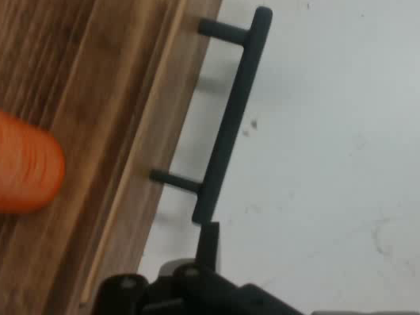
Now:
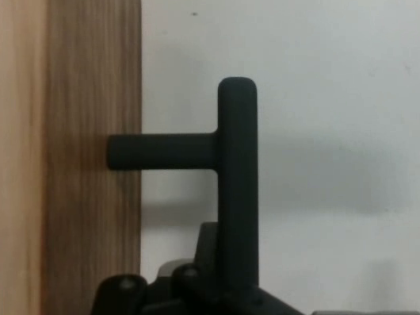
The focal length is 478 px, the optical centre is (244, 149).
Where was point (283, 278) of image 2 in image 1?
[374, 165]
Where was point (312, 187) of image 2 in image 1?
[404, 122]
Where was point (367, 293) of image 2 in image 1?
[419, 186]
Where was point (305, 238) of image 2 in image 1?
[392, 147]
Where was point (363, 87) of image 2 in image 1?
out of view
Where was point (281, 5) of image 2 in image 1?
[413, 21]
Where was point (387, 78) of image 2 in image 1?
out of view
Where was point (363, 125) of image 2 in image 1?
out of view
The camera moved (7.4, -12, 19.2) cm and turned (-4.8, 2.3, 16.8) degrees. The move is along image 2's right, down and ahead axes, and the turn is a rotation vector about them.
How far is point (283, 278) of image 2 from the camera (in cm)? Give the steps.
In image 1: (374, 165)
Lens distortion: small
Without the rotation = (374, 165) rotated by (4.8, -2.3, -16.8) degrees = (348, 90)
Disparity in y = 90 − 278 = -188 px
Pixels from centre = 90 − 149 = -59 px
Depth = (focal length × move down − pixels from centre × move ahead) / disparity = (478 × (-12) − (-59) × 19.2) / (-188) = (-5736 − (-1132.8)) / (-188) = -4603.2 / (-188) = 24.5 cm
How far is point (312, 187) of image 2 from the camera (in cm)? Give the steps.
In image 1: (404, 122)
Lens distortion: small
Without the rotation = (404, 122) rotated by (4.8, -2.3, -16.8) degrees = (365, 40)
Disparity in y = 40 − 187 = -147 px
Pixels from centre = 40 − 149 = -109 px
Depth = (focal length × move down − pixels from centre × move ahead) / disparity = (478 × (-12) − (-109) × 19.2) / (-147) = (-5736 − (-2092.8)) / (-147) = -3643.2 / (-147) = 24.8 cm
